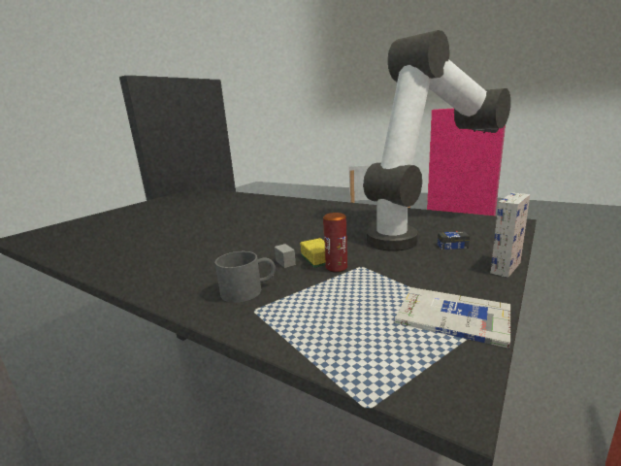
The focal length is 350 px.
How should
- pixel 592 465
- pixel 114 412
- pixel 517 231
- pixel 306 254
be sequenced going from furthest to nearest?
pixel 114 412
pixel 592 465
pixel 306 254
pixel 517 231

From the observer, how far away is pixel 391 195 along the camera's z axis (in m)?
0.890

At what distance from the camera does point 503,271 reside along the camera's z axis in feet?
2.475

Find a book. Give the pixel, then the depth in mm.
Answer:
(457, 316), 607 mm

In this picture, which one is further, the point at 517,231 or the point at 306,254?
the point at 306,254

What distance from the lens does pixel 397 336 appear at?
0.583 m

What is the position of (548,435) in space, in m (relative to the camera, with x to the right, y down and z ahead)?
(0.903, 0.767, 1.327)

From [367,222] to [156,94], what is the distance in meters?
1.259

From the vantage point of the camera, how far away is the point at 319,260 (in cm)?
86.0

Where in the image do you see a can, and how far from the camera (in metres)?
(335, 242), 0.800 metres

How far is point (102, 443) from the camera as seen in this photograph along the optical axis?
1422mm

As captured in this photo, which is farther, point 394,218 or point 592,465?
point 592,465

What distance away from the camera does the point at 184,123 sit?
1861 mm

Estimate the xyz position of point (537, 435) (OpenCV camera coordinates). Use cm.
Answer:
(86.1, 76.9, 133.1)

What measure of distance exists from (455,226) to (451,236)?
0.193m

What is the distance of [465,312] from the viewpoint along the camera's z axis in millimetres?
620

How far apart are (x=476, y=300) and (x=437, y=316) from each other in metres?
0.099

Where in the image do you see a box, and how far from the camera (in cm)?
(509, 233), 72.4 cm

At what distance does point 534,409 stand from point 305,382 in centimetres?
141.2

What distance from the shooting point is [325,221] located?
0.796 m
